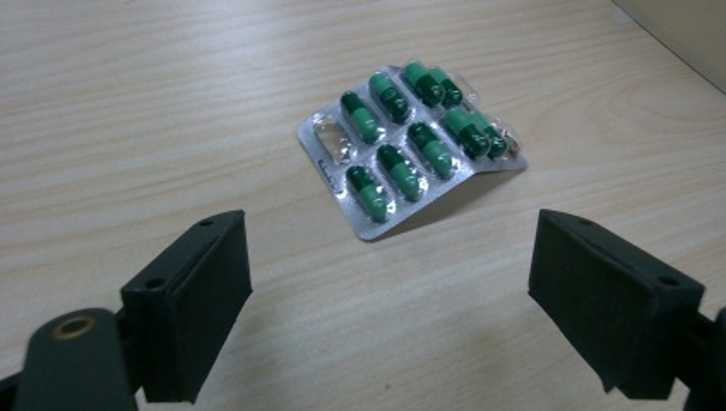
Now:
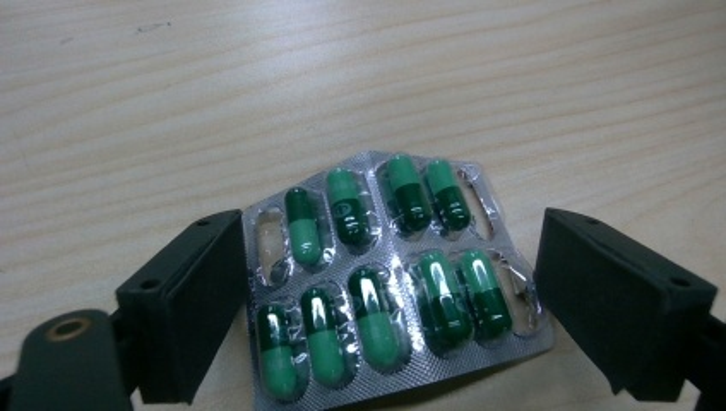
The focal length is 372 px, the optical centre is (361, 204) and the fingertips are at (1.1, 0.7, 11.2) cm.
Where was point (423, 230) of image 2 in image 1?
[438, 105]
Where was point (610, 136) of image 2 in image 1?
[534, 63]
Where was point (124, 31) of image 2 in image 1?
out of view
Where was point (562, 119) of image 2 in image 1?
[503, 54]
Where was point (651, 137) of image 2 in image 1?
[560, 65]
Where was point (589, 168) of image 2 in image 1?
[523, 80]
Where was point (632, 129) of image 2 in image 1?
[548, 60]
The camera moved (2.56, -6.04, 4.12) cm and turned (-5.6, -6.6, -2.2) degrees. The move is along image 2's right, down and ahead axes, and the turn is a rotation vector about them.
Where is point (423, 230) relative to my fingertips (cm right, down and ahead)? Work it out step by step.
In image 1: (438, 105)
Lens distortion: small
Without the rotation = (438, 105) rotated by (5.6, 6.6, 2.2) degrees = (492, 65)
Shift in y = 65 − 230 = -165 px
Pixels from centre = 65 − 204 = -139 px
Depth = (focal length × move down − pixels from centre × move ahead) ÷ shift = (372 × (-6.04) − (-139) × 4.12) ÷ (-165) = (-2246.88 − (-572.68)) ÷ (-165) = -1674.2 ÷ (-165) = 10.1 cm
Right of the camera = (x − centre x) × depth ÷ focal length = (423 − 361) × 10.1 ÷ 372 = 1.7 cm
Down from the camera = (y − centre y) × depth ÷ focal length = (230 − 204) × 10.1 ÷ 372 = 0.7 cm
From the fingertips = (right, down, depth) − fingertips = (1.7, 0.7, 10.1) − (1.1, 0.7, 11.2) = (0.6, 0.0, -1.1) cm
Between the fingers? yes
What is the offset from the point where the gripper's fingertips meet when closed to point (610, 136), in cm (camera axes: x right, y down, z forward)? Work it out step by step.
In image 1: (534, 63)
Lens distortion: small
Without the rotation = (534, 63) rotated by (5.6, 6.6, 2.2) degrees = (606, 17)
Shift in y = 17 − 136 = -119 px
Pixels from centre = 17 − 204 = -187 px
Depth = (focal length × move down − pixels from centre × move ahead) ÷ shift = (372 × (-6.04) − (-187) × 4.12) ÷ (-119) = (-2246.88 − (-770.44)) ÷ (-119) = -1476.44 ÷ (-119) = 12.4 cm
Right of the camera = (x − centre x) × depth ÷ focal length = (610 − 361) × 12.4 ÷ 372 = 8.3 cm
Down from the camera = (y − centre y) × depth ÷ focal length = (136 − 204) × 12.4 ÷ 372 = -2.3 cm
From the fingertips = (right, down, depth) − fingertips = (8.3, -2.3, 12.4) − (1.1, 0.7, 11.2) = (7.2, -3.0, 1.2) cm
Between the fingers? no
